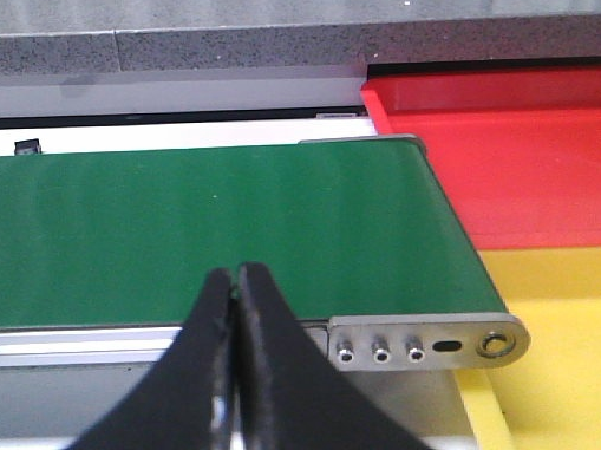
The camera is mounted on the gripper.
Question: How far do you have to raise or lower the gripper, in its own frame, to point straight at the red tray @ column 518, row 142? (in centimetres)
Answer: Move the gripper 9.1 centimetres down.

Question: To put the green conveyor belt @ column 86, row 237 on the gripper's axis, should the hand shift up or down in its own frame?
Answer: It's down.

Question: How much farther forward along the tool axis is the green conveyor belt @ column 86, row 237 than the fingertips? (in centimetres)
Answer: Roughly 16.6 centimetres.

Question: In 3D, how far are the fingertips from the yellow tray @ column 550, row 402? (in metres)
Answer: Distance is 0.230 metres.

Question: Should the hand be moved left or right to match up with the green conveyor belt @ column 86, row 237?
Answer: Left, no doubt.

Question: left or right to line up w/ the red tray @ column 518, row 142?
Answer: Pretty sure it's right.

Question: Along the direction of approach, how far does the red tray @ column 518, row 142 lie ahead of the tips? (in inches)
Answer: About 14.2 inches.

